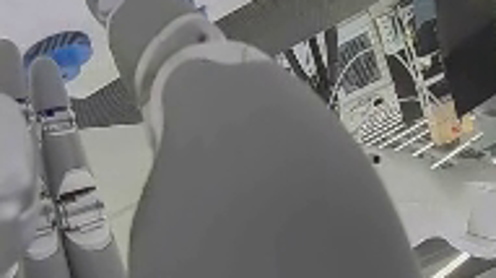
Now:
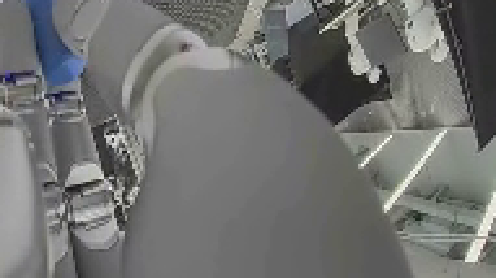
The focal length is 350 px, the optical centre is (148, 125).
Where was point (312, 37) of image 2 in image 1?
[460, 3]
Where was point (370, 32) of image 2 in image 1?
out of view
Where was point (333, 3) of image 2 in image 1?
out of view
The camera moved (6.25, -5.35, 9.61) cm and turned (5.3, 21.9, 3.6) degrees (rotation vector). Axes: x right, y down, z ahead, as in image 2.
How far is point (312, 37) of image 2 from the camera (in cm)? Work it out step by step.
In image 1: (460, 3)
Lens distortion: too large to triangulate
Depth by eye: about 220.8 cm
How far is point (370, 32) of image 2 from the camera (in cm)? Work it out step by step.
In image 1: out of view, so can't triangulate
Depth by eye: about 173.9 cm
